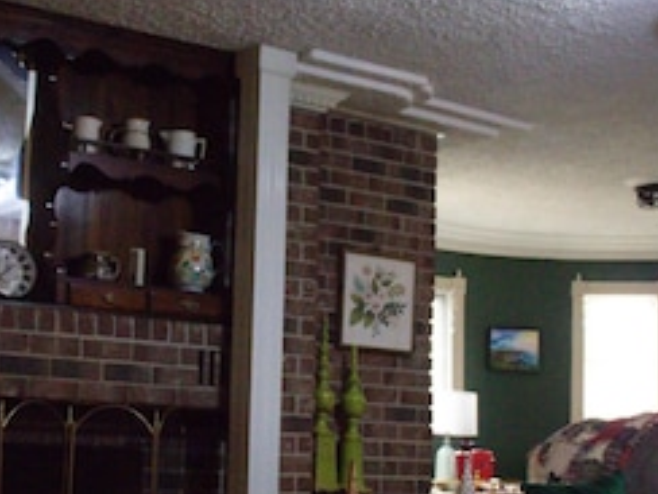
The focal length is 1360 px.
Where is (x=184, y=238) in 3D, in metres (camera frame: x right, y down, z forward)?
(-0.60, -0.03, 5.65)

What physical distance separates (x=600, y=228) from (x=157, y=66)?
16.3ft

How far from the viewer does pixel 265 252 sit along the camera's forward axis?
567 cm

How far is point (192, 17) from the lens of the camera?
5.41 metres

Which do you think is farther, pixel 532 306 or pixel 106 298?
pixel 532 306

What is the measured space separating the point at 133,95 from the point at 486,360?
482cm

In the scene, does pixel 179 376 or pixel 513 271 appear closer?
pixel 179 376

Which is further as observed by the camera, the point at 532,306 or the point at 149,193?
the point at 532,306

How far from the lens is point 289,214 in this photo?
598cm

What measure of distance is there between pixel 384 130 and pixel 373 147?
11 cm

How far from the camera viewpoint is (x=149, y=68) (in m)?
5.68

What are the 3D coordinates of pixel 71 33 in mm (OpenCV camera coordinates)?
(-1014, -833, 5399)

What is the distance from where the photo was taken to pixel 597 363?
10.3 metres

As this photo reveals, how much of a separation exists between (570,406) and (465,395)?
1.29 metres

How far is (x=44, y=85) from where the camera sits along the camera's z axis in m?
5.48

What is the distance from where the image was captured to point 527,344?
10073 millimetres

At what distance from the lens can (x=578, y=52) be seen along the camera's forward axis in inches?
227

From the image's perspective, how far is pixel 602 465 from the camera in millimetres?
5568

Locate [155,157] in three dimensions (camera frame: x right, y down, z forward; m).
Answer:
(-0.72, -0.36, 5.64)

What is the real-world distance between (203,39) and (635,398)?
18.7ft

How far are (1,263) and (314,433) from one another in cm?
163
